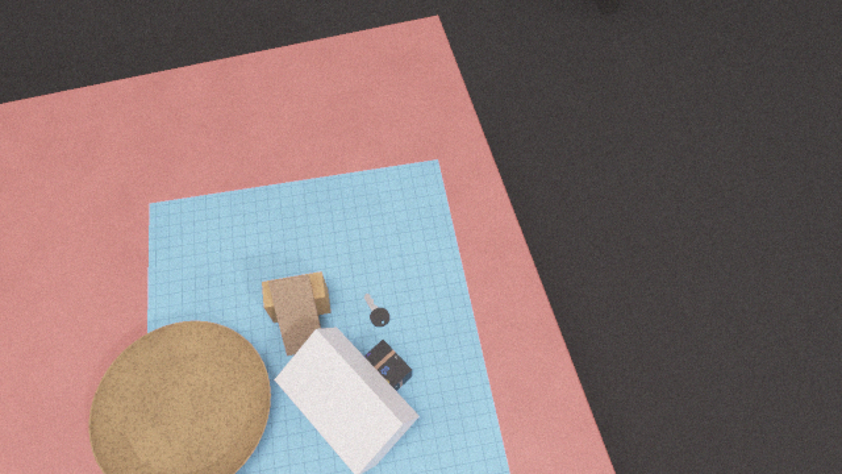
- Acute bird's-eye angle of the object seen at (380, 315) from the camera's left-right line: 59 deg
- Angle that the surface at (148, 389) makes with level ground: 0 deg
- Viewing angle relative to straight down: 27 deg
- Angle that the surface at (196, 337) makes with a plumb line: 56 deg
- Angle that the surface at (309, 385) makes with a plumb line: 61 deg
